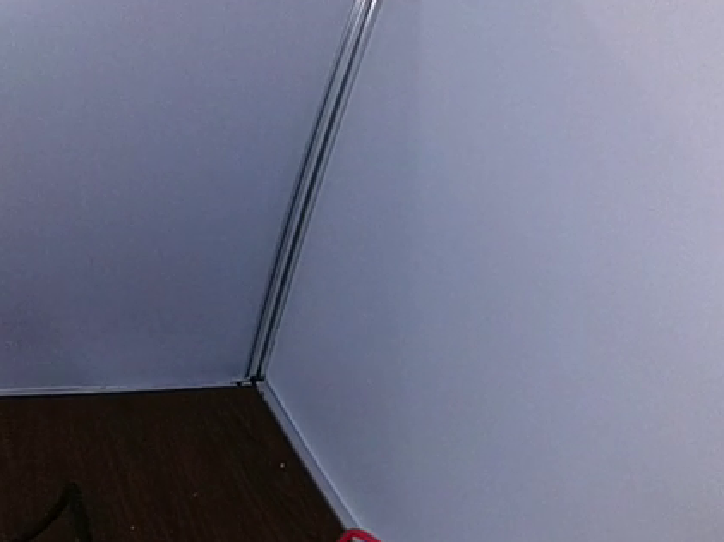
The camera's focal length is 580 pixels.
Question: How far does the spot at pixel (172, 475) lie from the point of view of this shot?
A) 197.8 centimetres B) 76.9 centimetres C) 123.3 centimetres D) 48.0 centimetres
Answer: B

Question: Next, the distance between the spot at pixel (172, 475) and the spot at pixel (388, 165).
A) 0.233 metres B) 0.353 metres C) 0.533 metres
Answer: C

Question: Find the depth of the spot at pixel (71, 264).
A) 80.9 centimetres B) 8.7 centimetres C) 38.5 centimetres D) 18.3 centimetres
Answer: A

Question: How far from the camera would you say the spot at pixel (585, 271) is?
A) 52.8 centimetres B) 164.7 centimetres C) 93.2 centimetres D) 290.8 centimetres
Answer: A

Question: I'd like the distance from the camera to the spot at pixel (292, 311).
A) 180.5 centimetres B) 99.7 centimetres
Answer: B

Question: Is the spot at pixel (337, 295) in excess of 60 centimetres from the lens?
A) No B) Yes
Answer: B

